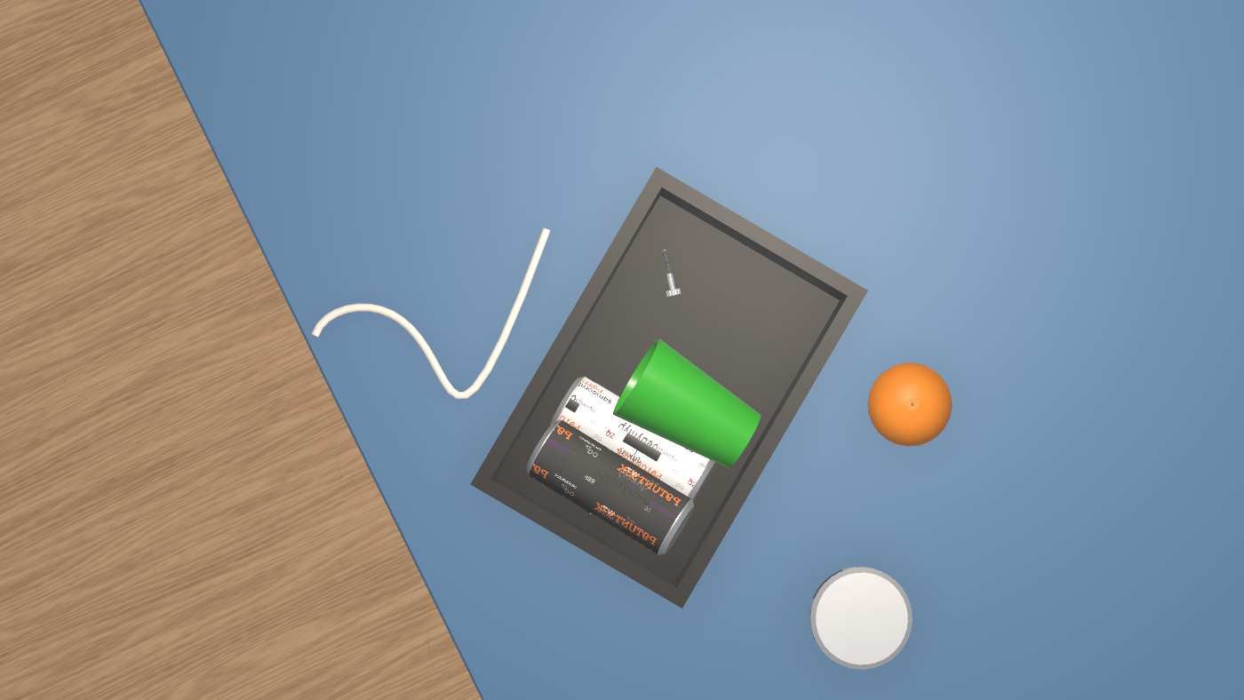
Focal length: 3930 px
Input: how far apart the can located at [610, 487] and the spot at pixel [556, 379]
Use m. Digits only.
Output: 0.16
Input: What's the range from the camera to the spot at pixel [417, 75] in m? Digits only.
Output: 3.32
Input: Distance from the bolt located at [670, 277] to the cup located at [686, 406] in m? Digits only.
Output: 0.16
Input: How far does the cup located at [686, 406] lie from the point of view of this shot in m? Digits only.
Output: 3.19
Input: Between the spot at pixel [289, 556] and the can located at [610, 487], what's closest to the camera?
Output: can located at [610, 487]
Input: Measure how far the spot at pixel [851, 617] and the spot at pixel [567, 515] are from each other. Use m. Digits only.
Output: 0.25
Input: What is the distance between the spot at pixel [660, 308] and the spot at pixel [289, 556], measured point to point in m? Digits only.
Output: 0.90
